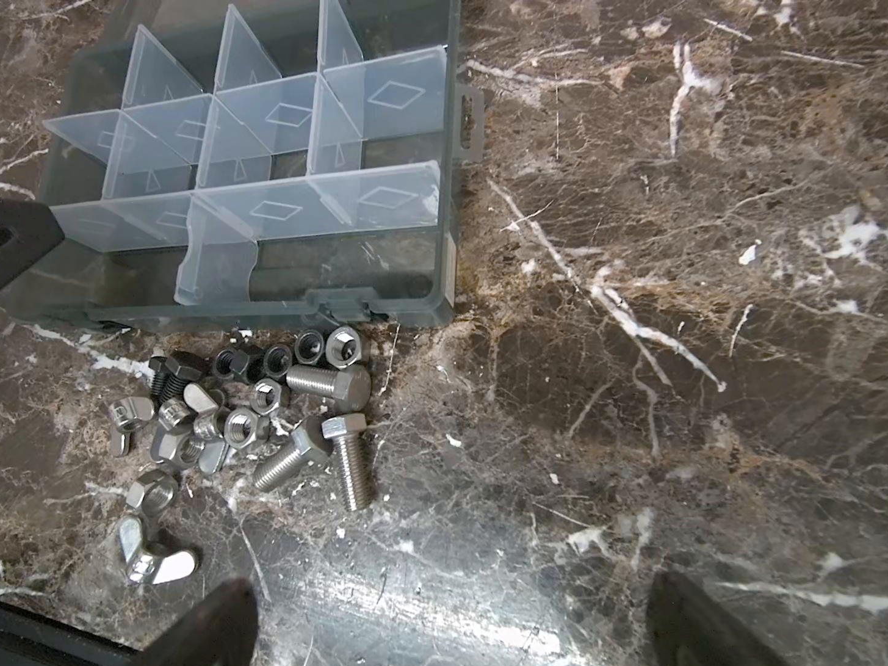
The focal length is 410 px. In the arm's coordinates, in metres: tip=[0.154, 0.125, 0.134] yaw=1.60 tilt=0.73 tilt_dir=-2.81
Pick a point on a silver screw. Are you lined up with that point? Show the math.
Silver screw: pixel (343, 428)
Spot straight below the gripper: (515, 520)
Gap right in the image: about -0.089 m
Gap up in the image: about 0.045 m
Image right, in the arm's axes = (cos(yaw), sin(yaw)) = (cos(1.60), sin(1.60)) = (-0.029, 1.000)
Image up, in the arm's axes = (-sin(yaw), cos(yaw)) = (-1.000, -0.029)
Move = gap right * image right + gap up * image up = -0.089 * (-0.029, 1.000) + 0.045 * (-1.000, -0.029) = (-0.042, -0.090) m
Goal = tip + move = (0.154, 0.125) + (-0.042, -0.090) = (0.112, 0.035) m
Distance to move = sqrt((-0.042)^2 + (-0.090)^2) = 0.099 m
Lined up (within 0.02 m)? 0.099 >= 0.02, so no
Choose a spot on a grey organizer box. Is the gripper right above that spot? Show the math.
Grey organizer box: pixel (213, 202)
Spot straight below the gripper: (515, 520)
Gap right in the image: about -0.164 m
Gap up in the image: about 0.169 m
Image right, in the arm's axes = (cos(yaw), sin(yaw)) = (cos(1.60), sin(1.60)) = (-0.029, 1.000)
Image up, in the arm's axes = (-sin(yaw), cos(yaw)) = (-1.000, -0.029)
Move = gap right * image right + gap up * image up = -0.164 * (-0.029, 1.000) + 0.169 * (-1.000, -0.029) = (-0.164, -0.169) m
Goal = tip + move = (0.154, 0.125) + (-0.164, -0.169) = (-0.010, -0.044) m
Distance to move = sqrt((-0.164)^2 + (-0.169)^2) = 0.235 m
Lined up (within 0.02 m)? 0.235 >= 0.02, so no
